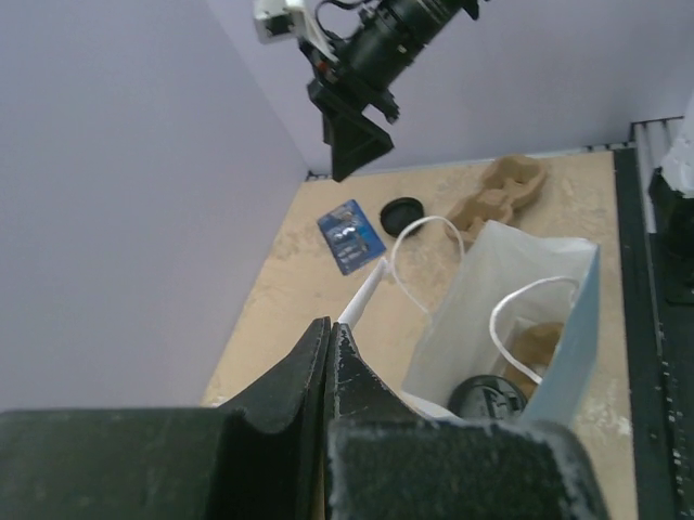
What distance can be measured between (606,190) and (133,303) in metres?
0.84

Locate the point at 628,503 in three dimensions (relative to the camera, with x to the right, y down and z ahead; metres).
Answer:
(0.316, 0.277, 0.482)

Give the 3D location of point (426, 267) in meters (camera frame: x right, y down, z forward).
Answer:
(0.136, 0.007, 0.793)

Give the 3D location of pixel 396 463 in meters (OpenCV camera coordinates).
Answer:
(0.003, 0.015, 0.031)

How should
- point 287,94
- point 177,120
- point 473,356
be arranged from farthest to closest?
point 287,94
point 177,120
point 473,356

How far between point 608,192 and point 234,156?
2.401 ft

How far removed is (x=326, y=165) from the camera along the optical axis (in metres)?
1.12

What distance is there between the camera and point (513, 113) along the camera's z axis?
0.84m

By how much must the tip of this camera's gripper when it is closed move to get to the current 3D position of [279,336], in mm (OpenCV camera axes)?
(-139, 119, 682)

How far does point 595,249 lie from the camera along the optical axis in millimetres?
392

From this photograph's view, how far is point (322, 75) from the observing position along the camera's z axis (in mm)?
359

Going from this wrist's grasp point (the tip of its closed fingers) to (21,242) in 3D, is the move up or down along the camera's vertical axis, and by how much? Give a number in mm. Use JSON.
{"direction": "up", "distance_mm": 53}

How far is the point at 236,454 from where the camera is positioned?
0.126 ft

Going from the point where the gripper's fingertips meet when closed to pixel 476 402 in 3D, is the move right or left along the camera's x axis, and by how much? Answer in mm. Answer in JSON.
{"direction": "right", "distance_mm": 148}

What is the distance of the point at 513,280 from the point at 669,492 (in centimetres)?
29.5

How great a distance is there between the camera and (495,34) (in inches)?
28.60

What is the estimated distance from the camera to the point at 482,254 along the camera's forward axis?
1.528 feet

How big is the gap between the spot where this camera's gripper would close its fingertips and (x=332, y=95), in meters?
0.27

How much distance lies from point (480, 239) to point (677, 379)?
0.33 meters

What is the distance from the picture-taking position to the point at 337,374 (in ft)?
0.32

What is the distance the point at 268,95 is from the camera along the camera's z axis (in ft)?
3.24

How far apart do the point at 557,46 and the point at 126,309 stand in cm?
85.0

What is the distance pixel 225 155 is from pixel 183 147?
0.10 m

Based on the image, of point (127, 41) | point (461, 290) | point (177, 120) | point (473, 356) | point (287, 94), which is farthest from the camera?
point (287, 94)

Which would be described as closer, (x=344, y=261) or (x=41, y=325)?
(x=41, y=325)

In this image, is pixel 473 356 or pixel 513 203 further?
pixel 513 203

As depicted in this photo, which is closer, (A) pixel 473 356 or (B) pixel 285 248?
(A) pixel 473 356
